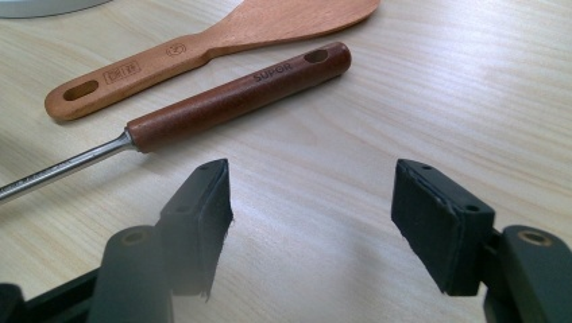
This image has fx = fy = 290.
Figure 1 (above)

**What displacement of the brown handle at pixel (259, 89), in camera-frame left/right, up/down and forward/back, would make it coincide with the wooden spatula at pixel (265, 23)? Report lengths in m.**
0.000 right, 0.052 up, 0.038 forward

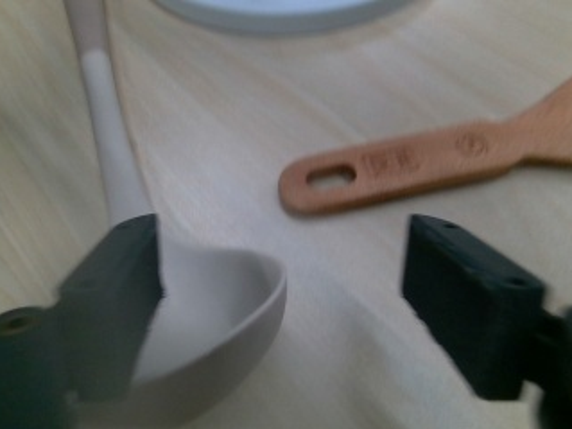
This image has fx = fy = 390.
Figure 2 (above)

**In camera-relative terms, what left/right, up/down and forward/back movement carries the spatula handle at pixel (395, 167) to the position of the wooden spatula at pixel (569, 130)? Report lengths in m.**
0.071 right, 0.016 up, 0.004 forward

